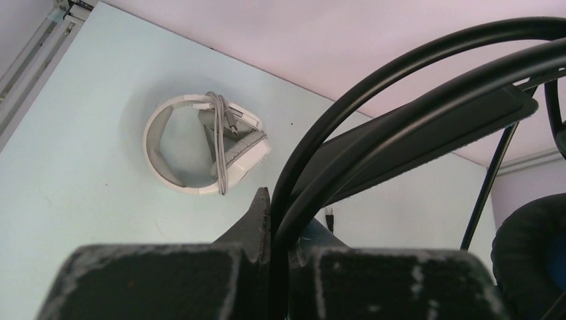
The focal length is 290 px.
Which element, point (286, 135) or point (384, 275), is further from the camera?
point (286, 135)

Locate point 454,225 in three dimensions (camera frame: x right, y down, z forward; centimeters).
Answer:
(44.7, 16.9, 74.9)

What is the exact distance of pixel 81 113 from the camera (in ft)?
1.546

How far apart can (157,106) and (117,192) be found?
0.170 meters

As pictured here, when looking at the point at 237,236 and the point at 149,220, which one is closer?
the point at 237,236

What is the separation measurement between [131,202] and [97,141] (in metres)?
0.117

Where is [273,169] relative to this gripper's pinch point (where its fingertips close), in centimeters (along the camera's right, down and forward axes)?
(-2.1, 0.1, 43.5)

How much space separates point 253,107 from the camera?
2.013 feet

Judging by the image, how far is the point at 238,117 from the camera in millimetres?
484

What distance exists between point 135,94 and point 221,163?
0.723 ft

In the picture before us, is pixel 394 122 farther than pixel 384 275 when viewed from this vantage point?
Yes

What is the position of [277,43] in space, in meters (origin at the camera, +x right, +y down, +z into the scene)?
(-0.015, -0.240, 0.586)

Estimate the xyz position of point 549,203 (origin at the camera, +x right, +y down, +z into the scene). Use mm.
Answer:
(146, 23, 156)

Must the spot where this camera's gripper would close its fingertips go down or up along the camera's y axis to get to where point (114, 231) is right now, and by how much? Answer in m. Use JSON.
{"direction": "down", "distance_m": 0.091}

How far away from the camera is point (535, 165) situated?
2.658 ft

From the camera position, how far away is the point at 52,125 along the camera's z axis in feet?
1.471

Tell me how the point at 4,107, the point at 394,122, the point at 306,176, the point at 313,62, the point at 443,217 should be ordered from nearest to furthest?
the point at 394,122 < the point at 306,176 < the point at 4,107 < the point at 313,62 < the point at 443,217

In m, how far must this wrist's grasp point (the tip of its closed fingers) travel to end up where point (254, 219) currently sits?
0.050

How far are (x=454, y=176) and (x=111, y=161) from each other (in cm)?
84.6

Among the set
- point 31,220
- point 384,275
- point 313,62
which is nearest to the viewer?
point 384,275

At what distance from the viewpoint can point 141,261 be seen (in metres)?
0.033

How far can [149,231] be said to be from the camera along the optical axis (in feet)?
1.497

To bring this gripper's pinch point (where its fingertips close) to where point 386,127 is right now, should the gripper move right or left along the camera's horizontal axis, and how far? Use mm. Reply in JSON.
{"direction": "right", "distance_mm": 29}

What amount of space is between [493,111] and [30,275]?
528 mm

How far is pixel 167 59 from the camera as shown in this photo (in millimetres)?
567

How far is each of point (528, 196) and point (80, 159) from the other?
3.562 ft

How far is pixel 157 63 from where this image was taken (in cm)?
55.5
